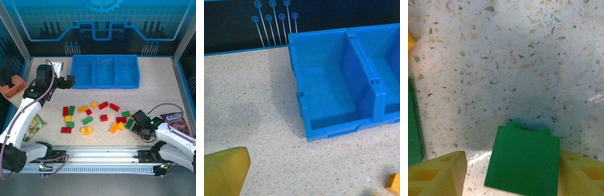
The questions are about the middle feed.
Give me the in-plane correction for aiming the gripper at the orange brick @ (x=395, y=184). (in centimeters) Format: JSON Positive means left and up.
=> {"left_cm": -13.0, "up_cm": -20.9}
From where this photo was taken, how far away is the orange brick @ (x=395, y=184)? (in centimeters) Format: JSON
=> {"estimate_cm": 29.9}
